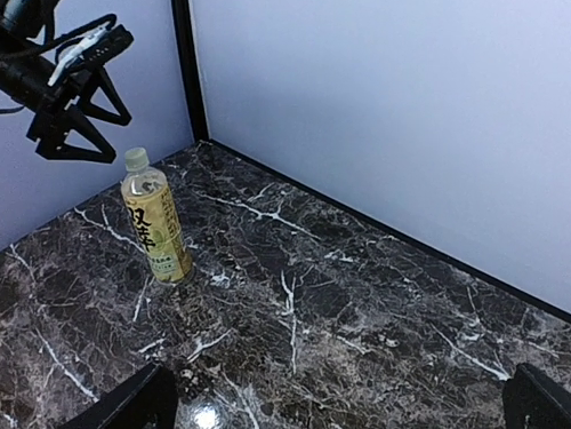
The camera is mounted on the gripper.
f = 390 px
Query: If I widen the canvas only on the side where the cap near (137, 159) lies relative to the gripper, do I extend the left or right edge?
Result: left
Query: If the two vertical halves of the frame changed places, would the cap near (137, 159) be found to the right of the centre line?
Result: yes
